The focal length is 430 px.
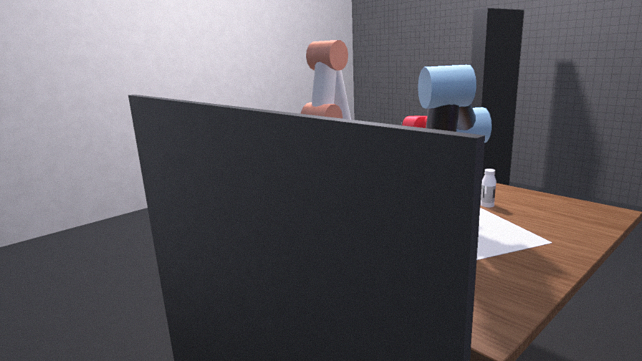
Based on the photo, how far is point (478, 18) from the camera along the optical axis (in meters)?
2.43

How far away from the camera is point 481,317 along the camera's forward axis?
85.8cm

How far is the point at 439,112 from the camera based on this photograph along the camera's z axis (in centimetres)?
108.8

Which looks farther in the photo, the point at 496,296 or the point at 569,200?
the point at 569,200

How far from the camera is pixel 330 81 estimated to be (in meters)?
1.05

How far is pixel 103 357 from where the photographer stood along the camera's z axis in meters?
1.71

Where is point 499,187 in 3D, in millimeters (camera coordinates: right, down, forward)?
(669, 26, 1617)

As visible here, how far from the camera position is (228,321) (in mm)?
1156

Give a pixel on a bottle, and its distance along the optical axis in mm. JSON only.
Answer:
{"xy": [488, 188], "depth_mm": 1410}

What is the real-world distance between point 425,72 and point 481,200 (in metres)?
0.57

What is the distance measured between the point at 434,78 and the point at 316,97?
289 millimetres

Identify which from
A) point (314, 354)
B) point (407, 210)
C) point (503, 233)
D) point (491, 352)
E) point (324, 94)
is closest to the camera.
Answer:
point (407, 210)

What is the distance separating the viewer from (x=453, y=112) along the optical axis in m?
1.09

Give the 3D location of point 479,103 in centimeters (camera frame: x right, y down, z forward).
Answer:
(93.6, -45.4, 254.1)

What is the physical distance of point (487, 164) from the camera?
8.951 ft

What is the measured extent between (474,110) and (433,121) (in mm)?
184

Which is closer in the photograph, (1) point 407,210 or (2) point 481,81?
(1) point 407,210

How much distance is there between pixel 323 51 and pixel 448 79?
0.31 m
